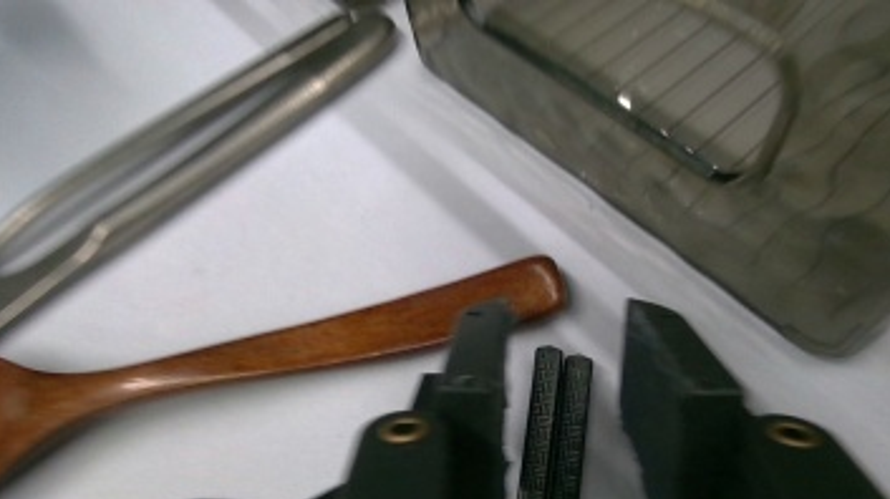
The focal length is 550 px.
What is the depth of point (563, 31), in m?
0.111
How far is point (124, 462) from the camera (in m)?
0.121
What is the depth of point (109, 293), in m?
0.143
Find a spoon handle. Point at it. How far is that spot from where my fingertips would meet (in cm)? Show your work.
Where the fingertips would meet: at (554, 334), depth: about 11.2 cm
Spoon handle: at (407, 323), depth: about 12.3 cm
Forward = object depth - fingertip depth = 12.3 - 11.2 = 1.1 cm
Right of the fingertips: about -3.2 cm
Down from the fingertips: about -0.2 cm
Total distance = sqrt(forward^2 + right^2 + down^2) = sqrt(1.1^2 + (-3.2)^2 + (-0.2)^2) = 3.4 cm
